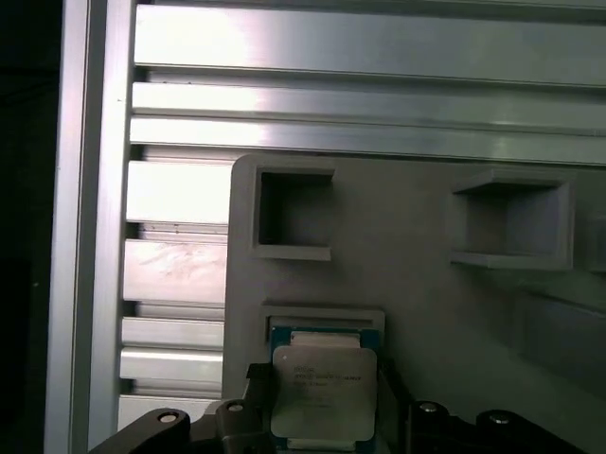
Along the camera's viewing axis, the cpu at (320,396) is 5.9 in out.
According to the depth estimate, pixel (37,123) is 40.6 in from the camera.
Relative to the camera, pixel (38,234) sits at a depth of 40.8 in.
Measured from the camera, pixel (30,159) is 40.7 in away.
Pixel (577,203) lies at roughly 7.2 in from the camera.
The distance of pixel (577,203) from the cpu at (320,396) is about 6.1 in.
